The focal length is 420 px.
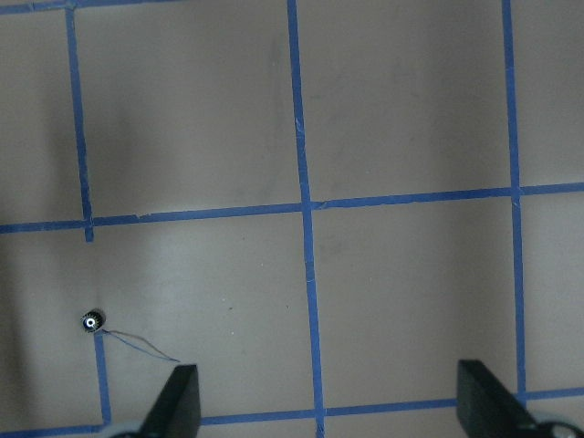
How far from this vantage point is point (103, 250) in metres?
0.483

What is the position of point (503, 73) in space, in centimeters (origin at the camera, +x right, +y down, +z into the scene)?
(23.5, -16.3, 47.5)

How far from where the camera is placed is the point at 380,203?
48.3 cm

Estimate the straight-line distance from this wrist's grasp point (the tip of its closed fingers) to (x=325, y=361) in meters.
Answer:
0.352

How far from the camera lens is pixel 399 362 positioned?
0.495m

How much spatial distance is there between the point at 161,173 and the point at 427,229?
308 mm

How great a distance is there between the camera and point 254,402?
0.496m

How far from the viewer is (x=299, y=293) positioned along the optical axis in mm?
489

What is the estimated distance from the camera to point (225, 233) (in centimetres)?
48.3

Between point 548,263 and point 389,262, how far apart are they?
0.609ft

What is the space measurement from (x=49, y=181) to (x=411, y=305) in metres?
0.435

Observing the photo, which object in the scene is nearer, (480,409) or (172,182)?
(480,409)

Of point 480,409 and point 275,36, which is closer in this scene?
point 480,409

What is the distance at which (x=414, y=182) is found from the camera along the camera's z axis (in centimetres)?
48.2

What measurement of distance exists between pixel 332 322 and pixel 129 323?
234 millimetres

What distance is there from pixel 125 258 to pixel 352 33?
359 mm

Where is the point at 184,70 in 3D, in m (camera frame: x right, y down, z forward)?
(-0.121, -0.165, 0.471)

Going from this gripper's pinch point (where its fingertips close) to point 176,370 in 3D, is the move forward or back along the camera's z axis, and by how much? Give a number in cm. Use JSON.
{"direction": "back", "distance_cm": 2.0}

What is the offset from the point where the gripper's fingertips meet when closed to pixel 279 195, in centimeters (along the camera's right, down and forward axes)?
(-2.8, -8.4, 32.1)

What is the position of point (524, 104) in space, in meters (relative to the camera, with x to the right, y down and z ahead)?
(0.260, -0.129, 0.477)

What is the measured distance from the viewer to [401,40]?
1.547ft

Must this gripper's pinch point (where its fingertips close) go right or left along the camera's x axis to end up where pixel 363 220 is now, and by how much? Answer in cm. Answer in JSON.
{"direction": "right", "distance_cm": 6.8}

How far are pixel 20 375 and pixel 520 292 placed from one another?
0.589m

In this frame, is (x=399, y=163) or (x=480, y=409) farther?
(x=399, y=163)

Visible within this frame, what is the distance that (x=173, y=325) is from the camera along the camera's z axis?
0.489 meters
